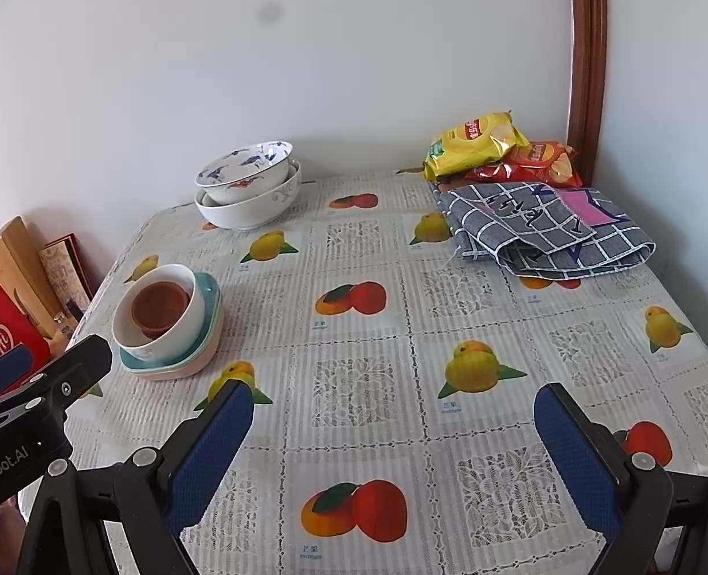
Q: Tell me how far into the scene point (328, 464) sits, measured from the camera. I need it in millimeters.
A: about 274 mm
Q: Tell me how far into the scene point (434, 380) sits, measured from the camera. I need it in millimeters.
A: about 320 mm
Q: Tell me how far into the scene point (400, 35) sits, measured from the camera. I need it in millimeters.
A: about 529 mm
